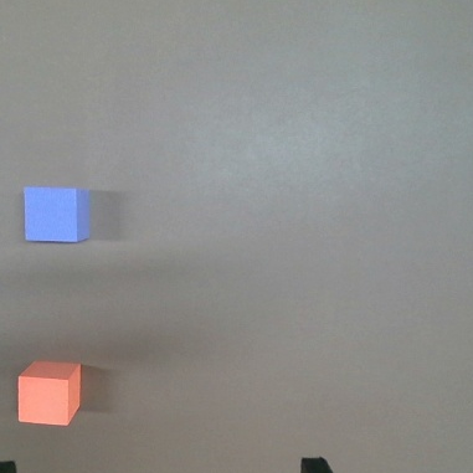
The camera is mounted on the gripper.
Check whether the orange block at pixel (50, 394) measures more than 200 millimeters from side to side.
nope

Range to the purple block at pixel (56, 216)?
537 millimeters

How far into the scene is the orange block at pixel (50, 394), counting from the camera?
581 millimeters

